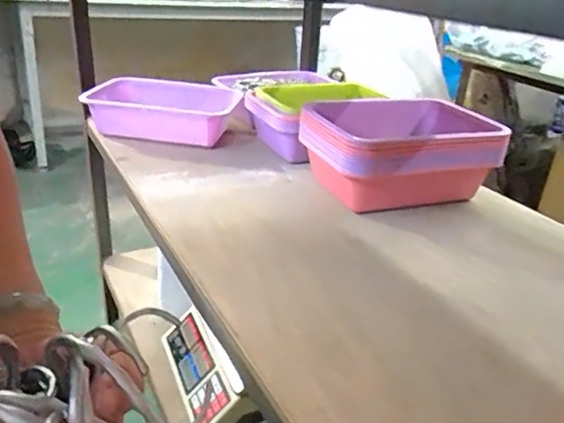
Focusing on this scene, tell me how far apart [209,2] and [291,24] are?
0.399 m

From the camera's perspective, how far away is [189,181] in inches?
35.81

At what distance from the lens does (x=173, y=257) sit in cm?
69.3

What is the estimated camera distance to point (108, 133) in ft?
3.356

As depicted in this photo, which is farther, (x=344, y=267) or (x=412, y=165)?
(x=412, y=165)

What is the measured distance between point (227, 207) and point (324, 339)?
0.328m

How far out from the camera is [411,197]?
83.7 centimetres

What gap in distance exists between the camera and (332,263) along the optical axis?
688 mm

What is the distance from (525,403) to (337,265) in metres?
0.277

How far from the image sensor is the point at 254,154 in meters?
1.052

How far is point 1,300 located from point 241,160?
0.726 metres

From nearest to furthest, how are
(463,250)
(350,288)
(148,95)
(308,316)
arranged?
(308,316) → (350,288) → (463,250) → (148,95)

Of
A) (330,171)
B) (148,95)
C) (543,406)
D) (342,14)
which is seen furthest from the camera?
(342,14)

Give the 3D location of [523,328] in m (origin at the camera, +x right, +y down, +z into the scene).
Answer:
(0.272, 0.132, 0.592)

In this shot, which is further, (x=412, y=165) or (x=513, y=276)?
(x=412, y=165)

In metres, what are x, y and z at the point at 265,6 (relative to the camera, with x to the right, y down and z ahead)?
(-0.067, -0.839, 2.161)

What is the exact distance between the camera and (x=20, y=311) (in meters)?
0.286

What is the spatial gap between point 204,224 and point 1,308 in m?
0.474

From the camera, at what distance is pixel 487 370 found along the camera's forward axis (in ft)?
1.737

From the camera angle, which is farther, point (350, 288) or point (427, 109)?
point (427, 109)

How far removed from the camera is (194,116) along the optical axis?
1.004 meters

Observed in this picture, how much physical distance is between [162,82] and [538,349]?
3.014ft

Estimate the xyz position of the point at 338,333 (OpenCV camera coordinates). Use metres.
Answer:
(0.061, 0.131, 0.565)
